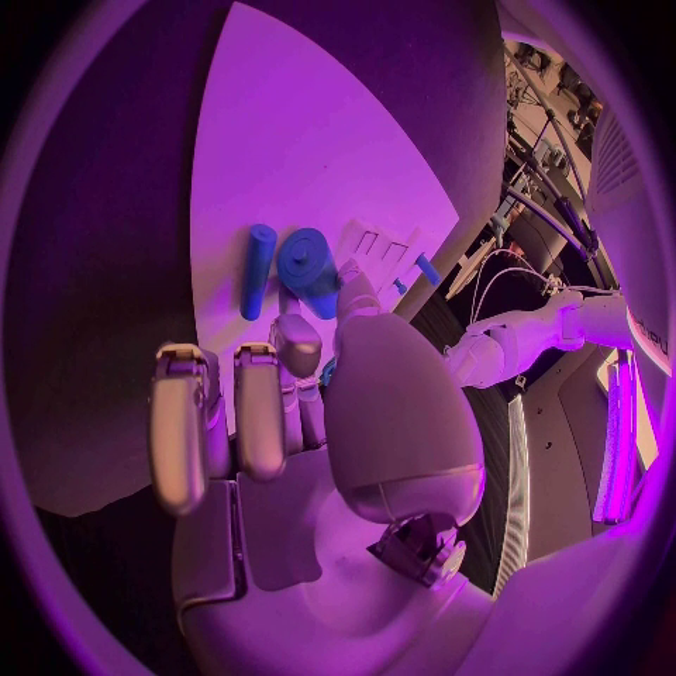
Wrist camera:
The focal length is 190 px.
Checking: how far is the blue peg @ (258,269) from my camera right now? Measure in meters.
0.095 m
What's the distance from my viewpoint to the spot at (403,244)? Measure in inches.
6.7 in
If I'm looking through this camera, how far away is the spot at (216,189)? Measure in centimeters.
6.4 cm
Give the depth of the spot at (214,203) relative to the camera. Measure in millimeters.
68 mm
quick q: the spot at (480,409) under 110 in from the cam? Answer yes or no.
Yes
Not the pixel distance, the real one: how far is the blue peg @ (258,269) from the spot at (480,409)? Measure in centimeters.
223.3 cm
